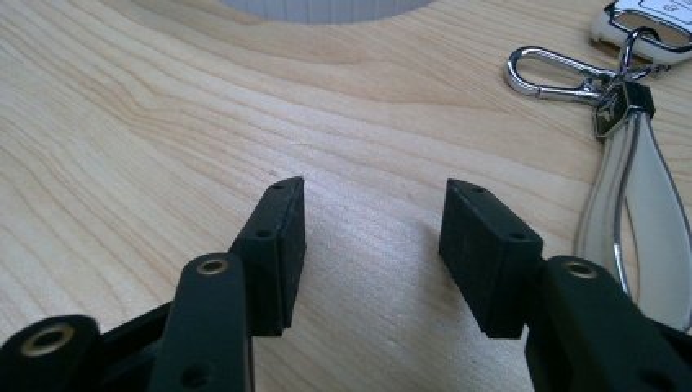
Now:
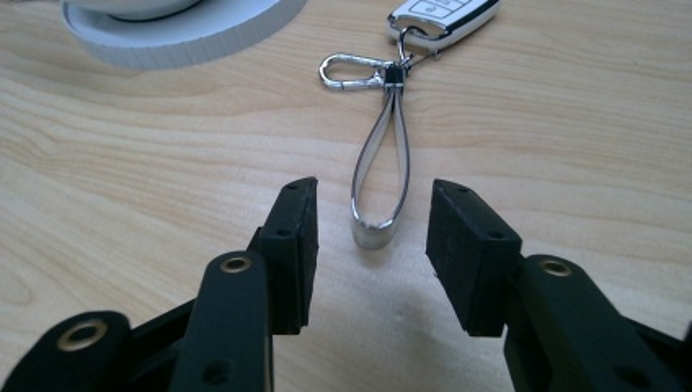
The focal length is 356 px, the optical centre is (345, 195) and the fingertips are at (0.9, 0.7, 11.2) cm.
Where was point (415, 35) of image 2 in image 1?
[646, 40]
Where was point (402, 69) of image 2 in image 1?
[646, 87]
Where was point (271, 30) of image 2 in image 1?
out of view
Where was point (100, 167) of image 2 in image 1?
[213, 140]
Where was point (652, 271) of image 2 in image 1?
out of view
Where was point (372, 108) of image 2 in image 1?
[579, 130]
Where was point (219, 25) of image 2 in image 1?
out of view
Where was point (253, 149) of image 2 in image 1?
[421, 155]
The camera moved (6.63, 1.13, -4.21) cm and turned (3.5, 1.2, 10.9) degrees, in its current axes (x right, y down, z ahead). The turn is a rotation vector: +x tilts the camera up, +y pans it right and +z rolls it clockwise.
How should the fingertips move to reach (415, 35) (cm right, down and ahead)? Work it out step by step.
In image 1: (646, 40)
Lens distortion: small
With the camera's turn undone = (646, 40) rotated by (-3.5, -1.2, -10.9) degrees = (594, 17)
Parallax in x = 594 - 415 = 179 px
Pixels from centre = 594 - 345 = 249 px
Depth = (focal length * move right - pixels from centre * move ahead) / parallax = (356 * 6.63 - 249 * (-4.21)) / 179 = (2360.28 - (-1048.29)) / 179 = 3408.57 / 179 = 19.0 cm
Right of the camera = (x - centre x) * depth / focal length = (415 - 345) * 19.0 / 356 = 3.7 cm
Down from the camera = (y - centre y) * depth / focal length = (35 - 195) * 19.0 / 356 = -8.5 cm
Offset = (right, down, depth) - fingertips = (3.7, -8.5, 19.0) - (0.9, 0.7, 11.2) = (2.8, -9.2, 7.8) cm
Is that point where the fingertips would close? no
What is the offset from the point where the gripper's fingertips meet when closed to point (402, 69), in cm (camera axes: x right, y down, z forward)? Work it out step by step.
In image 1: (646, 87)
Lens distortion: small
With the camera's turn undone = (646, 87) rotated by (-3.5, -1.2, -10.9) degrees = (605, 60)
Parallax in x = 605 - 402 = 203 px
Pixels from centre = 605 - 345 = 260 px
Depth = (focal length * move right - pixels from centre * move ahead) / parallax = (356 * 6.63 - 260 * (-4.21)) / 203 = (2360.28 - (-1094.6)) / 203 = 3454.88 / 203 = 17.0 cm
Right of the camera = (x - centre x) * depth / focal length = (402 - 345) * 17.0 / 356 = 2.7 cm
Down from the camera = (y - centre y) * depth / focal length = (69 - 195) * 17.0 / 356 = -6.0 cm
Offset = (right, down, depth) - fingertips = (2.7, -6.0, 17.0) - (0.9, 0.7, 11.2) = (1.8, -6.7, 5.8) cm
Is that point where the fingertips would close? no
